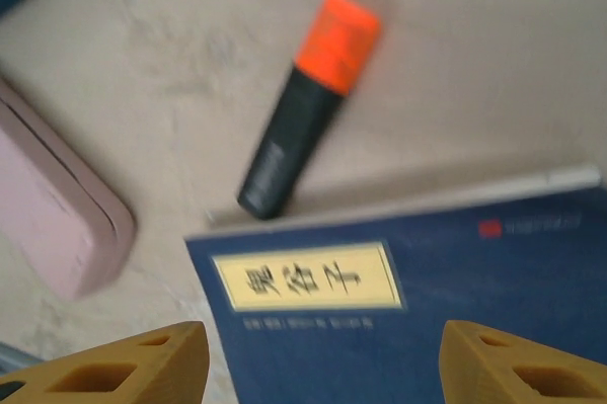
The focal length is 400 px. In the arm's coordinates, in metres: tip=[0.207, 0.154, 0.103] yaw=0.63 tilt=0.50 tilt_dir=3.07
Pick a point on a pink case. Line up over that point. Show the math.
Pink case: pixel (51, 209)
Where the gripper would land: (396, 254)
Offset right in the picture ~ -0.200 m
Offset up in the picture ~ 0.005 m
Picture right, in the arm's axes = (cos(yaw), sin(yaw)) = (cos(0.63), sin(0.63)) = (0.808, 0.589)
Picture up, in the arm's axes = (-sin(yaw), cos(yaw)) = (-0.589, 0.808)
Move = offset right * picture right + offset up * picture up = -0.200 * (0.808, 0.589) + 0.005 * (-0.589, 0.808) = (-0.165, -0.114) m
New position = tip + move = (0.207, 0.154) + (-0.165, -0.114) = (0.042, 0.040) m
Distance to move = sqrt((-0.165)**2 + (-0.114)**2) = 0.201 m
Lined up already (within 0.02 m)? 0.201 >= 0.02, so no
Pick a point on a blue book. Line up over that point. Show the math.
Blue book: pixel (426, 310)
Where the gripper would land: (396, 254)
Offset right in the picture ~ 0.013 m
Offset up in the picture ~ -0.025 m
Picture right, in the arm's axes = (cos(yaw), sin(yaw)) = (cos(0.63), sin(0.63)) = (0.808, 0.589)
Picture up, in the arm's axes = (-sin(yaw), cos(yaw)) = (-0.589, 0.808)
Move = offset right * picture right + offset up * picture up = 0.013 * (0.808, 0.589) + (-0.025) * (-0.589, 0.808) = (0.025, -0.013) m
New position = tip + move = (0.207, 0.154) + (0.025, -0.013) = (0.232, 0.141) m
Distance to move = sqrt(0.025**2 + (-0.013)**2) = 0.028 m
Lined up already (within 0.02 m)? 0.028 >= 0.02, so no
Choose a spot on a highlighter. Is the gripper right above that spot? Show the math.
Highlighter: pixel (309, 102)
Where the gripper would land: (396, 254)
Offset right in the picture ~ -0.040 m
Offset up in the picture ~ 0.061 m
Picture right, in the arm's axes = (cos(yaw), sin(yaw)) = (cos(0.63), sin(0.63)) = (0.808, 0.589)
Picture up, in the arm's axes = (-sin(yaw), cos(yaw)) = (-0.589, 0.808)
Move = offset right * picture right + offset up * picture up = -0.040 * (0.808, 0.589) + 0.061 * (-0.589, 0.808) = (-0.068, 0.026) m
New position = tip + move = (0.207, 0.154) + (-0.068, 0.026) = (0.139, 0.180) m
Distance to move = sqrt((-0.068)**2 + 0.026**2) = 0.073 m
Lined up (within 0.02 m)? 0.073 >= 0.02, so no
